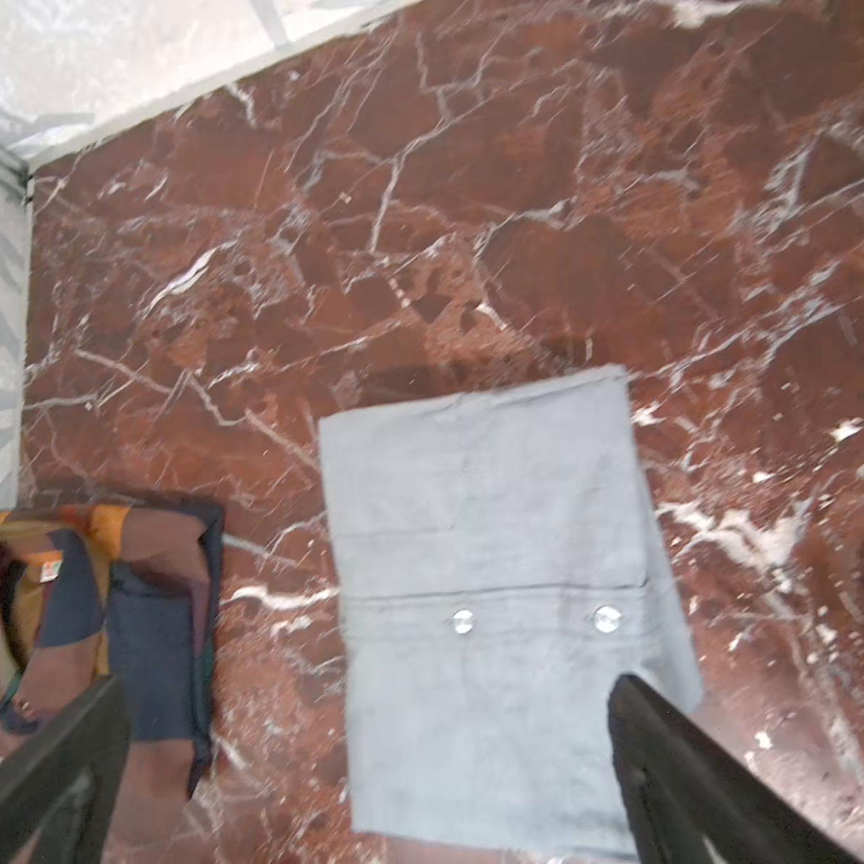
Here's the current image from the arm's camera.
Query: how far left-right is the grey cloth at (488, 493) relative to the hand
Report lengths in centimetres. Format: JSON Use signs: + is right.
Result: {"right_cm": 8.0}
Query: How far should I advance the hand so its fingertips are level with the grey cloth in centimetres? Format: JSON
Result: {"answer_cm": 19.8}
